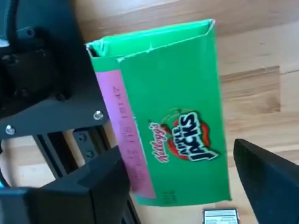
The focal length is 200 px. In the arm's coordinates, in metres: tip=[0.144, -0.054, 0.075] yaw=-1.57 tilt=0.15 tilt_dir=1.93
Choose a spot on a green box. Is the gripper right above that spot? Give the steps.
Green box: at (168, 112)
Going straight down, the gripper lands at: (188, 148)
Offset right in the picture: about -0.006 m
Offset up in the picture: about 0.035 m
Picture right, in the arm's axes = (cos(yaw), sin(yaw)) = (cos(-1.57), sin(-1.57)) = (0.001, -1.000)
Picture up, in the arm's axes = (-sin(yaw), cos(yaw)) = (1.000, 0.001)
Move = offset right * picture right + offset up * picture up = -0.006 * (0.001, -1.000) + 0.035 * (1.000, 0.001) = (0.035, 0.006) m
New position = tip + move = (0.144, -0.054) + (0.035, 0.006) = (0.179, -0.048) m
Distance to move = sqrt(0.035^2 + 0.006^2) = 0.036 m
Lined up (within 0.02 m)? 0.036 >= 0.02, so no
